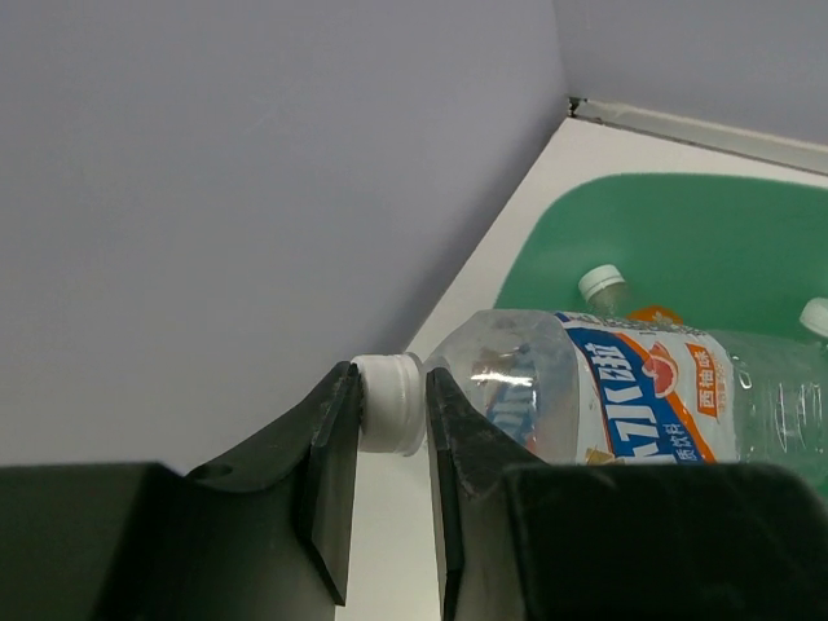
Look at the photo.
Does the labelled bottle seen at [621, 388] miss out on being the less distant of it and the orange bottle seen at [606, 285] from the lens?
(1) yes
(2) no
2
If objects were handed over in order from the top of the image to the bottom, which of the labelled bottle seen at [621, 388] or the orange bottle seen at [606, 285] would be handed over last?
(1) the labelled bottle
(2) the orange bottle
1
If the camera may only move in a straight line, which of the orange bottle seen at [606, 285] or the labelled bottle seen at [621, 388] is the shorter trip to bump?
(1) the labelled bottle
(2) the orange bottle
1
